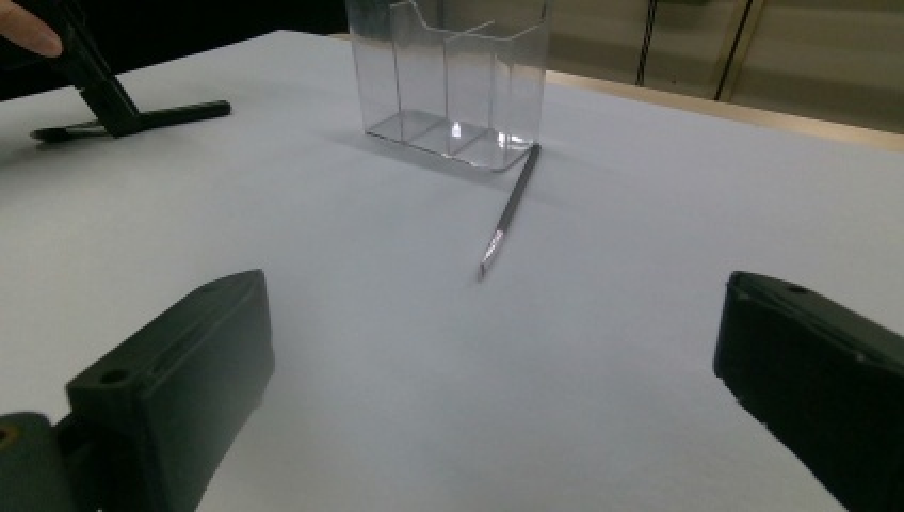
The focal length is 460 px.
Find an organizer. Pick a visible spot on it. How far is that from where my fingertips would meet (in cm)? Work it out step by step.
Where the fingertips would meet: pixel (487, 289), depth ≈ 11.2 cm
Organizer: pixel (450, 56), depth ≈ 27.9 cm
Ahead = object depth - fingertip depth = 27.9 - 11.2 = 16.7 cm
Right of the fingertips ≈ -0.8 cm
Down from the fingertips ≈ -12.8 cm
Distance = √(ahead² + right² + down²) = √(16.7² + (-0.8)² + (-12.8)²) = 21.1 cm
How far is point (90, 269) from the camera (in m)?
0.240
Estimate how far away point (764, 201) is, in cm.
27.4
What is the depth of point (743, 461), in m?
0.153
